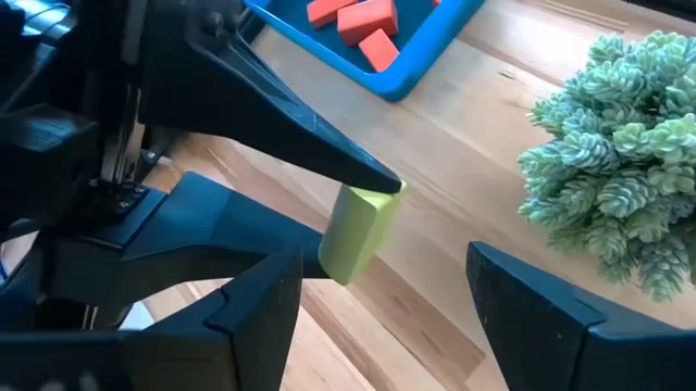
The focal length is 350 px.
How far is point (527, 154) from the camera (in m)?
0.207
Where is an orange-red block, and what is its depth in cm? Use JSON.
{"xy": [377, 48], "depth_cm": 36.0}
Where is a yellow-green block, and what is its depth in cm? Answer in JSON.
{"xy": [365, 207], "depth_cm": 10.6}
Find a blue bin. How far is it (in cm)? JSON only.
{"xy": [431, 26], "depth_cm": 31.6}
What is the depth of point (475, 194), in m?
0.317
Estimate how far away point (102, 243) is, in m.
0.098
